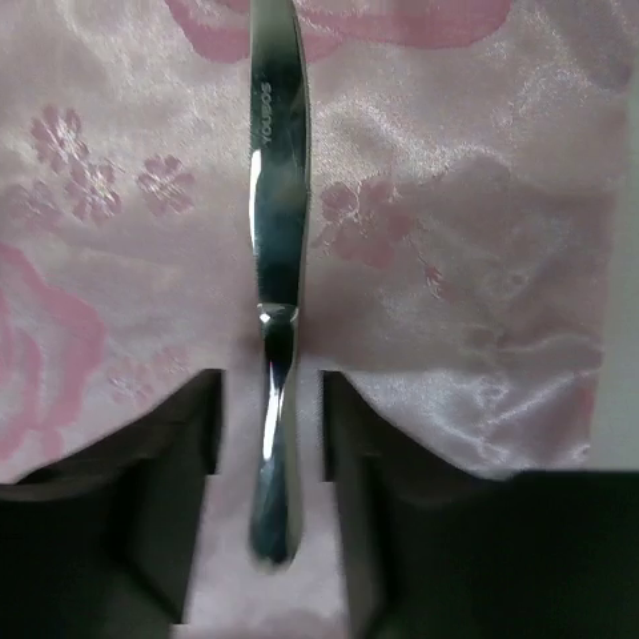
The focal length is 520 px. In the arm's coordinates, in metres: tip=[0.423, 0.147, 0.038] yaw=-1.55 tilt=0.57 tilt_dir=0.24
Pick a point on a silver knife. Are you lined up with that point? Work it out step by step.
Silver knife: at (277, 200)
Going straight down, the gripper lands at: (280, 362)
Offset right in the image ~ 0.000 m
Offset up in the image ~ 0.050 m
Image right, in the arm's axes = (cos(yaw), sin(yaw)) = (cos(-1.55), sin(-1.55)) = (0.021, -1.000)
Image up, in the arm's axes = (-sin(yaw), cos(yaw)) = (1.000, 0.021)
Move = offset right * image right + offset up * image up = 0.000 * (0.021, -1.000) + 0.050 * (1.000, 0.021) = (0.050, 0.001) m
New position = tip + move = (0.423, 0.147) + (0.050, 0.001) = (0.473, 0.148) m
Distance to move = sqrt(0.050**2 + 0.001**2) = 0.050 m
Lined up (within 0.02 m)? 0.050 >= 0.02, so no
